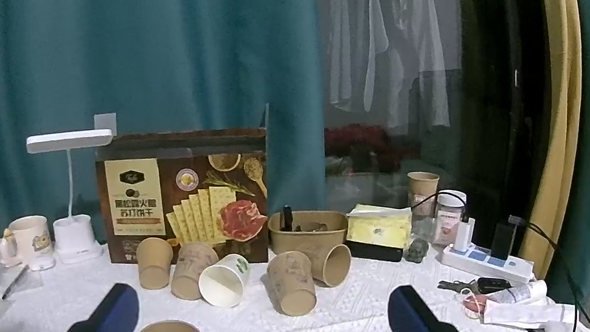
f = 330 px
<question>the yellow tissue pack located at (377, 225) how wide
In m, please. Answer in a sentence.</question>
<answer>The true width of the yellow tissue pack located at (377, 225) is 0.074m.</answer>
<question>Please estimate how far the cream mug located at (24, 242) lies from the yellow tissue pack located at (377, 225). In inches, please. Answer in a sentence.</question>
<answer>The segment joining the cream mug located at (24, 242) and the yellow tissue pack located at (377, 225) has a length of 28.9in.</answer>
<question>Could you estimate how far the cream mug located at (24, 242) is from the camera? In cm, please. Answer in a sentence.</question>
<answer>The z-distance from the camera to the cream mug located at (24, 242) is 57.5cm.</answer>
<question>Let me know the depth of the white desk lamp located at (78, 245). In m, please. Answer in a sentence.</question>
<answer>Looking through the camera, the white desk lamp located at (78, 245) is about 0.643m away.</answer>
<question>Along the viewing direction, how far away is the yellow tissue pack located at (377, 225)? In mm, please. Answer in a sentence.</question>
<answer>The camera is separated from the yellow tissue pack located at (377, 225) by 596mm.</answer>
